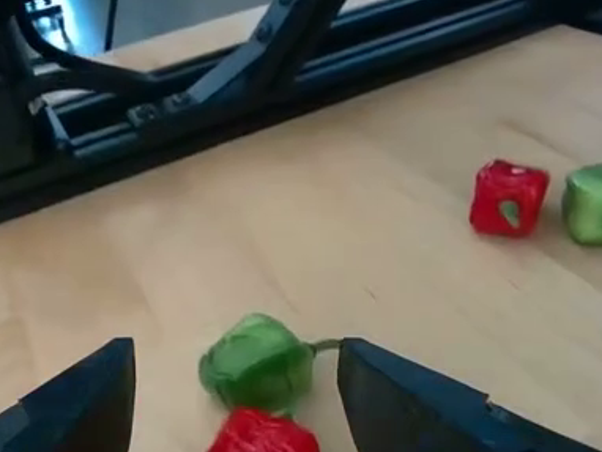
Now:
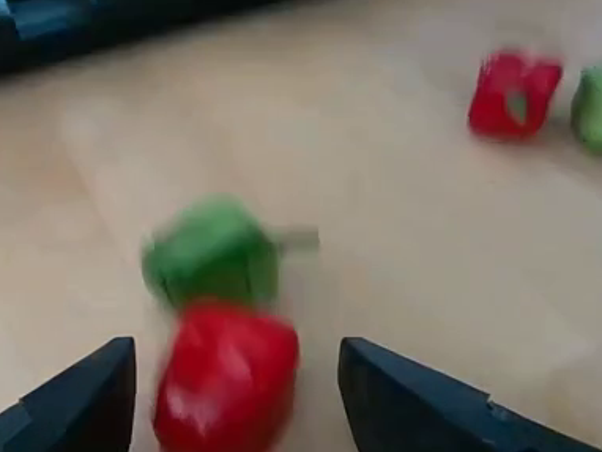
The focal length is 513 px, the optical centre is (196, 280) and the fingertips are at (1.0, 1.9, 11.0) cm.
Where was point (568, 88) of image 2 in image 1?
[555, 192]
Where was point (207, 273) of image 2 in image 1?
[253, 376]
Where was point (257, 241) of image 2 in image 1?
[295, 348]
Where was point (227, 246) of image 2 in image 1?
[270, 354]
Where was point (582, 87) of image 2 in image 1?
[568, 190]
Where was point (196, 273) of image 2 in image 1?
[243, 377]
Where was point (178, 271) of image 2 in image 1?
[229, 376]
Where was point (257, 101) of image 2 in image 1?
[285, 211]
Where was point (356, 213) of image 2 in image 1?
[378, 316]
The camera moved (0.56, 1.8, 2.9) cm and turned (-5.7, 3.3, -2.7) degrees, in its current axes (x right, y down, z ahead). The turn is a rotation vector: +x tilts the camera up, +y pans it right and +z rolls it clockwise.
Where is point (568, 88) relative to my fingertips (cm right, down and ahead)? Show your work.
Same point in image 1: (555, 192)
Lens distortion: small
With the camera's turn undone = (555, 192) rotated by (5.7, -3.3, 2.7) degrees = (524, 159)
Shift in y = 159 - 88 = 71 px
Pixels from centre = 159 - 280 = -121 px
Depth = (focal length * move down - pixels from centre * move ahead) / shift = (513 * 1.8 - (-121) * 2.9) / 71 = (923.4 - (-350.9)) / 71 = 1274.3 / 71 = 17.9 cm
Right of the camera ≈ 13.2 cm
Down from the camera ≈ -6.8 cm
Offset = (right, down, depth) - fingertips = (13.2, -6.8, 17.9) - (1.0, 1.9, 11.0) = (12.2, -8.7, 6.9) cm
Would closing now pinch that exact spot? no
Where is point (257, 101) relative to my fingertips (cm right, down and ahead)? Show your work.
Same point in image 1: (285, 211)
Lens distortion: small
With the camera's turn undone = (285, 211) rotated by (5.7, -3.3, 2.7) degrees = (261, 163)
Shift in y = 163 - 101 = 62 px
Pixels from centre = 163 - 280 = -117 px
Depth = (focal length * move down - pixels from centre * move ahead) / shift = (513 * 1.8 - (-117) * 2.9) / 62 = (923.4 - (-339.3)) / 62 = 1262.7 / 62 = 20.4 cm
Right of the camera = (x - centre x) * depth / focal length = (257 - 196) * 20.4 / 513 = 2.4 cm
Down from the camera = (y - centre y) * depth / focal length = (101 - 280) * 20.4 / 513 = -7.1 cm
Offset = (right, down, depth) - fingertips = (2.4, -7.1, 20.4) - (1.0, 1.9, 11.0) = (1.4, -9.0, 9.4) cm
Would closing now pinch that exact spot? no
